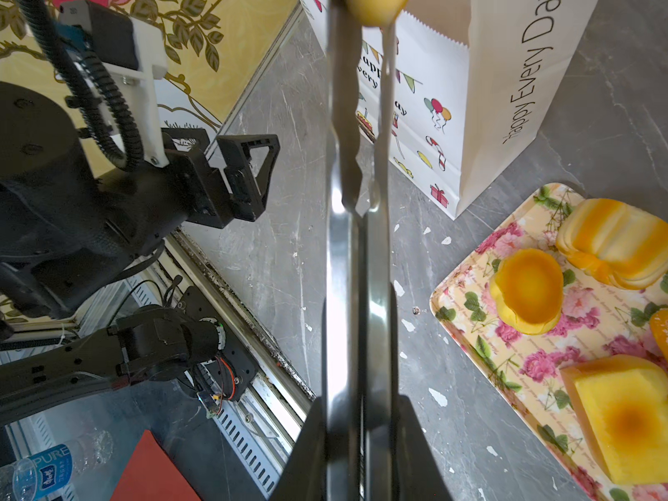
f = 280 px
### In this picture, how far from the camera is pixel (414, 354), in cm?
36.8 cm, roughly.

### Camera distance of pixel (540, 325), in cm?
It's 25.8 cm away.

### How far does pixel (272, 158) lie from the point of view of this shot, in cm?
28.4 cm or so.

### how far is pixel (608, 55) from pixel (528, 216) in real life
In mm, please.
Around 203 mm.

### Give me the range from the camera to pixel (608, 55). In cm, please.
Roughly 31.6 cm.

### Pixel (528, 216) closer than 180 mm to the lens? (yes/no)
no

